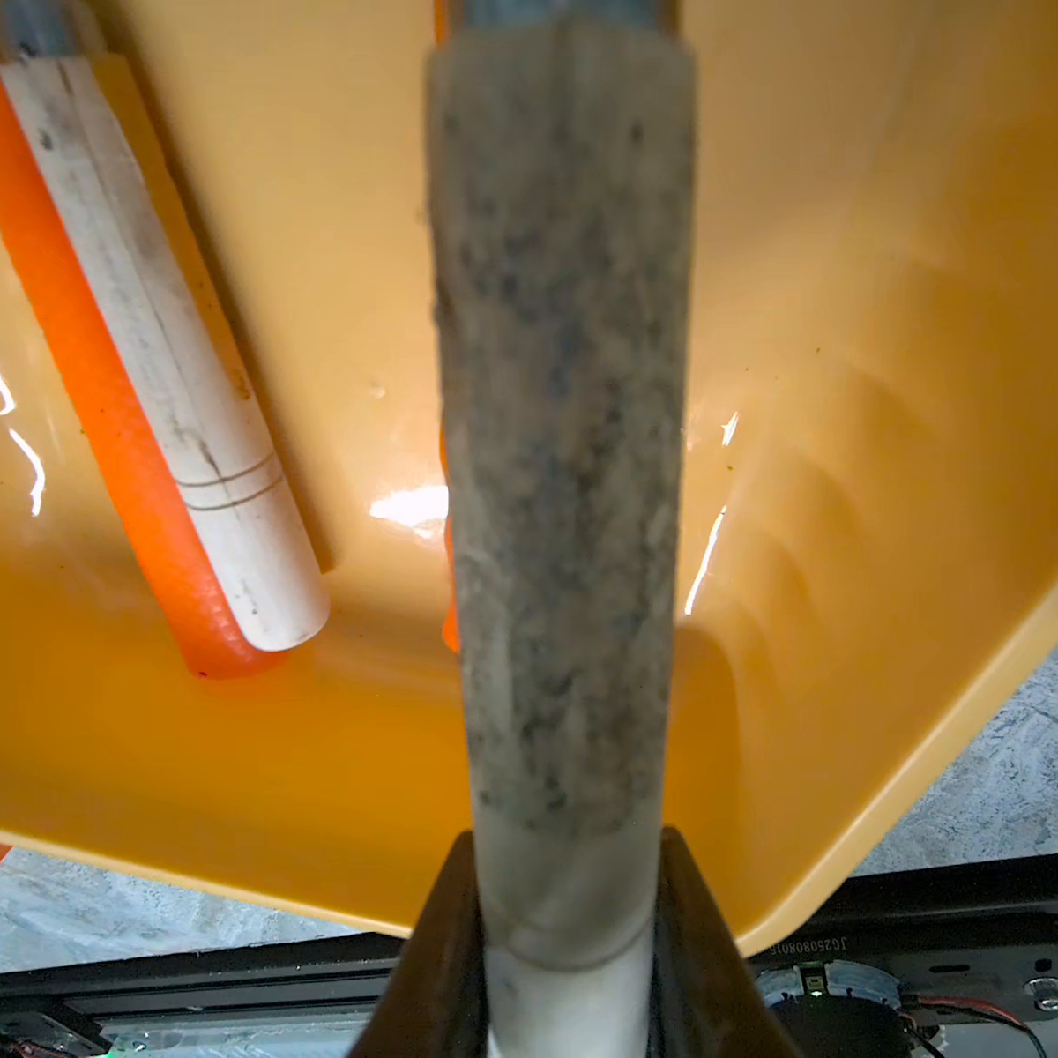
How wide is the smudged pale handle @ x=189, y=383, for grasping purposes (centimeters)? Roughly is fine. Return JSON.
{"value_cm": 2}

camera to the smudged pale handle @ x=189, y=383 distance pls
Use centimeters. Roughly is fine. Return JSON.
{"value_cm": 13}

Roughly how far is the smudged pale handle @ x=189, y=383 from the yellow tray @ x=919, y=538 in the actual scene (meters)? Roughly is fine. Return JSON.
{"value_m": 0.15}

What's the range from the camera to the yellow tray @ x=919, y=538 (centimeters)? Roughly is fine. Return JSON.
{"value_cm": 11}

